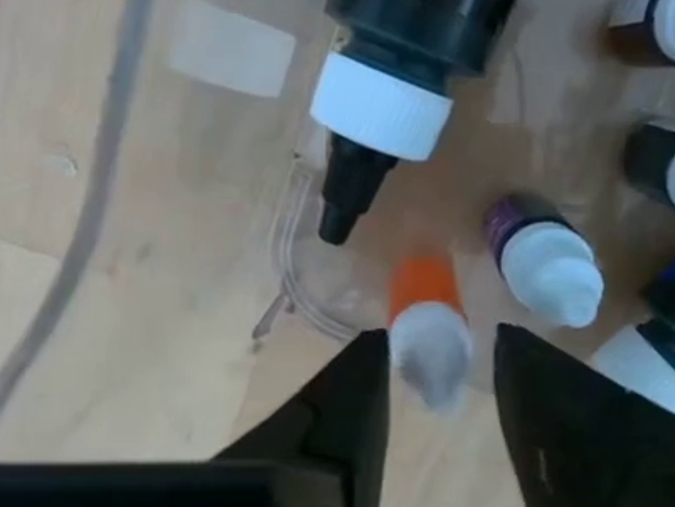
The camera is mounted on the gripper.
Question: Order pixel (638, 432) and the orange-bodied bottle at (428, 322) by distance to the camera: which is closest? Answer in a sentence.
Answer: In the depth comparison of pixel (638, 432) and the orange-bodied bottle at (428, 322), the closer one is pixel (638, 432).

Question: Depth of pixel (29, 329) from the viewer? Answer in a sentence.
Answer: From the lens, pixel (29, 329) is about 164 millimetres away.

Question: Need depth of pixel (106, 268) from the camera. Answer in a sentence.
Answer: Pixel (106, 268) appears at a camera distance of 156 millimetres.

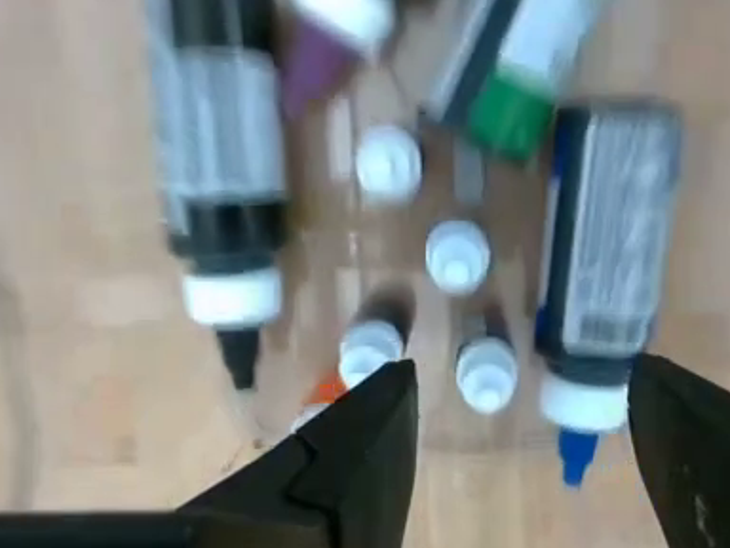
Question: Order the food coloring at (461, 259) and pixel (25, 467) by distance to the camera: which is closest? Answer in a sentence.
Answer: In the depth comparison of the food coloring at (461, 259) and pixel (25, 467), the closer one is the food coloring at (461, 259).

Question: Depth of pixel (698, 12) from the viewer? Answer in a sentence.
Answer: From the lens, pixel (698, 12) is about 173 millimetres away.

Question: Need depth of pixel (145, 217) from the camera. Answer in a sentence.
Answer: Pixel (145, 217) appears at a camera distance of 215 millimetres.

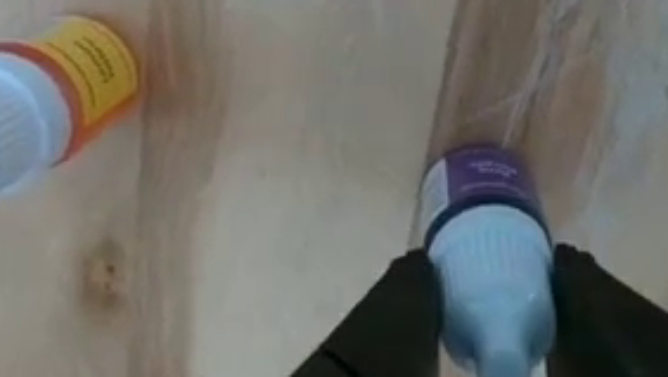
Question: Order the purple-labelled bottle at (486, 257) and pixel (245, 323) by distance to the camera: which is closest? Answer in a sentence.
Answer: In the depth comparison of the purple-labelled bottle at (486, 257) and pixel (245, 323), the closer one is the purple-labelled bottle at (486, 257).

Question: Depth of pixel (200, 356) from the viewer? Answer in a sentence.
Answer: From the lens, pixel (200, 356) is about 150 millimetres away.

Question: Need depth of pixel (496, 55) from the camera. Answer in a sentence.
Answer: Pixel (496, 55) appears at a camera distance of 122 millimetres.

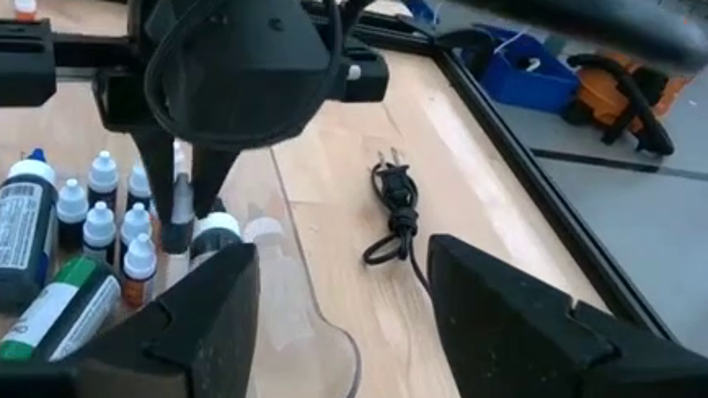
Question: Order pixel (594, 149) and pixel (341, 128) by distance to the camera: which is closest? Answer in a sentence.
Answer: In the depth comparison of pixel (594, 149) and pixel (341, 128), the closer one is pixel (341, 128).

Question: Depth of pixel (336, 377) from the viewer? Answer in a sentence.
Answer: From the lens, pixel (336, 377) is about 309 millimetres away.

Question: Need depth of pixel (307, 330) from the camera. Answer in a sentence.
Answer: Pixel (307, 330) appears at a camera distance of 326 millimetres.

